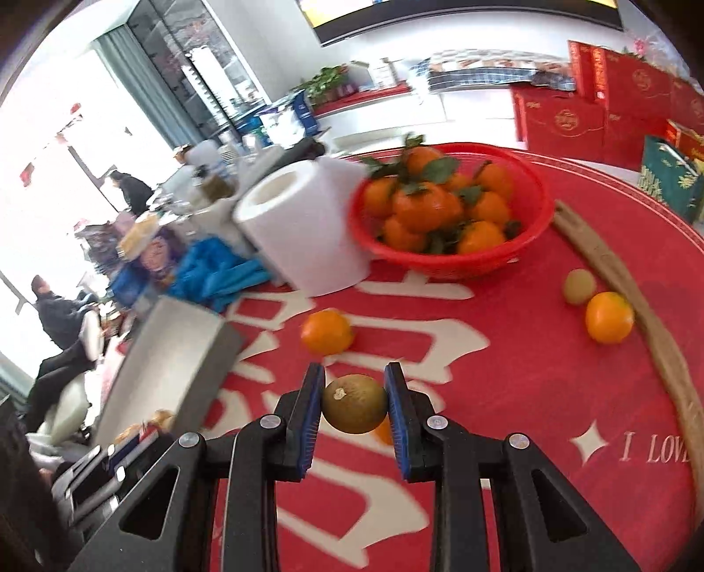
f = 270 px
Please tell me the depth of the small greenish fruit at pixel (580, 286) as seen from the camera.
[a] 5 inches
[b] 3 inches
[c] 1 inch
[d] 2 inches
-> a
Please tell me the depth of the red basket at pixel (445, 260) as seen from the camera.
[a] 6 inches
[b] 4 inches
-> a
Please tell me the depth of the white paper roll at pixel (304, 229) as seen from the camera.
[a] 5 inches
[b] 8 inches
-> b
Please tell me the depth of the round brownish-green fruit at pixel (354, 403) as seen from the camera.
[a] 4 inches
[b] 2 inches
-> a
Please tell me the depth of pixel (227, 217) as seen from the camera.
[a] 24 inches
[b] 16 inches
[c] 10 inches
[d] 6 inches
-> c
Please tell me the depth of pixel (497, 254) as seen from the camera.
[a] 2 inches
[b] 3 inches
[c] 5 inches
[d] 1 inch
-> c
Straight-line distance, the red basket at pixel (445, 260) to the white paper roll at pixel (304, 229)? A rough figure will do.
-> 4 inches
